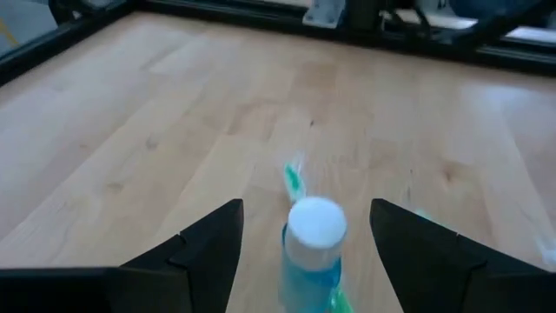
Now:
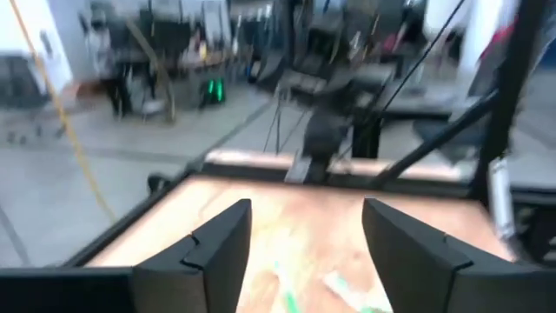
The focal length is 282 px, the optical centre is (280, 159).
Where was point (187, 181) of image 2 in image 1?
[129, 21]
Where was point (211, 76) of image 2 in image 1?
out of view
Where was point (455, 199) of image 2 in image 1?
out of view
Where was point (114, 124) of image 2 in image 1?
out of view
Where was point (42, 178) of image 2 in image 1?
out of view
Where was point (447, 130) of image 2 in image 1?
out of view
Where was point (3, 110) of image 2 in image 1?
out of view
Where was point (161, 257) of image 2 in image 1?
on the gripper
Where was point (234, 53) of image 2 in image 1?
out of view
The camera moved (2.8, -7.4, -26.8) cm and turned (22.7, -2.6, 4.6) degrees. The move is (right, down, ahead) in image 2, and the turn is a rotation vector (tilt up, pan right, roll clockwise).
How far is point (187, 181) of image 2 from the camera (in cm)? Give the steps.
Same point in image 1: (129, 21)
Lens distortion: small
Corrected for the turn = (129, 21) rotated by (-22.7, 2.6, -4.6) degrees = (153, 154)
Parallax in x = 153 - 187 = -34 px
Pixels from centre = 153 - 280 = -127 px
Depth = (focal length × move right - pixels from centre × move ahead) / parallax = (282 × 2.8 - (-127) × (-26.8)) / (-34) = (789.6 - 3403.6) / (-34) = -2614 / (-34) = 76.9 cm
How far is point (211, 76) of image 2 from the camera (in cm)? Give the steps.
Same point in image 1: out of view, so can't triangulate
Depth ≈ 499.7 cm
